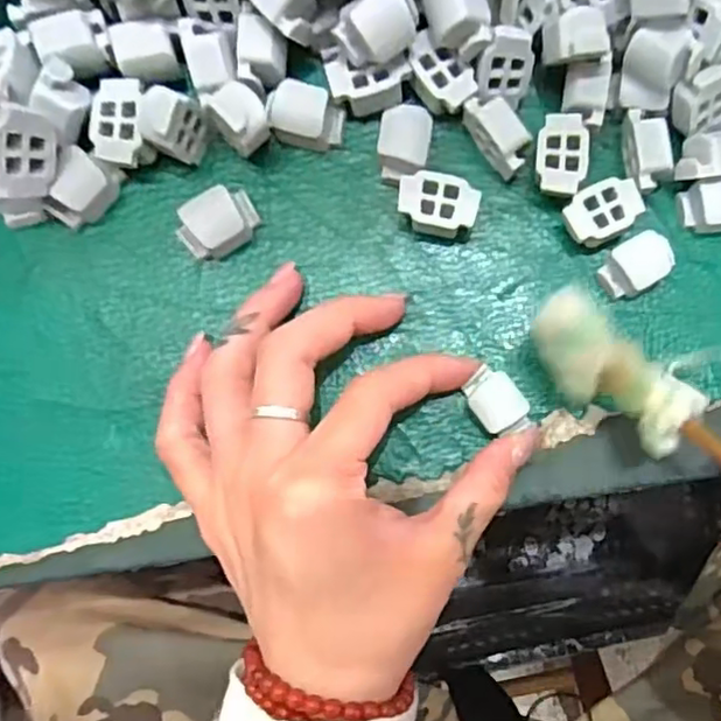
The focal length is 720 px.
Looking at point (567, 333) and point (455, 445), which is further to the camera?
point (455, 445)

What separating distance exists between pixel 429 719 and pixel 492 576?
55.1 centimetres

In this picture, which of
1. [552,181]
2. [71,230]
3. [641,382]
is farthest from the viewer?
[71,230]

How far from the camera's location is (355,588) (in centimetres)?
21.3

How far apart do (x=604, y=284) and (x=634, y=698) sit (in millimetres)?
327

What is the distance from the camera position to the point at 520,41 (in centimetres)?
25.1

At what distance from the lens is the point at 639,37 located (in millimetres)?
240

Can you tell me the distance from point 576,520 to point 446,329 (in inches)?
31.76

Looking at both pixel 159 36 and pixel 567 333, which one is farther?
pixel 159 36

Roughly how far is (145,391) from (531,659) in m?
0.56

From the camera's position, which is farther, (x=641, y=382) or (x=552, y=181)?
(x=552, y=181)

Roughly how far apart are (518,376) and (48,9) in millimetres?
195

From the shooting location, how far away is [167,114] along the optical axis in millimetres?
256

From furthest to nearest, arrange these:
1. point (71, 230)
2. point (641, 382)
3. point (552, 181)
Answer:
1. point (71, 230)
2. point (552, 181)
3. point (641, 382)

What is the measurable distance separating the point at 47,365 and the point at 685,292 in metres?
0.23

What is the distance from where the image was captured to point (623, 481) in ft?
0.83

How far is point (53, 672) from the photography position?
1.673 ft

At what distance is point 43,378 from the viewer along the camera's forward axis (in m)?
0.28

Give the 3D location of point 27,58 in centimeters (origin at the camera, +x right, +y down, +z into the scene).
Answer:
(-10.1, -9.3, 27.1)

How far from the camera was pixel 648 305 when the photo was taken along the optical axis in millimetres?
256

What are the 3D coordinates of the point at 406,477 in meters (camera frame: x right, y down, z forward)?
(0.018, 0.043, 0.258)

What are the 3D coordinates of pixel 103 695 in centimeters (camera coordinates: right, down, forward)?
(-16.7, 22.5, 49.1)

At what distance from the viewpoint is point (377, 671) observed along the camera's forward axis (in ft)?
0.70
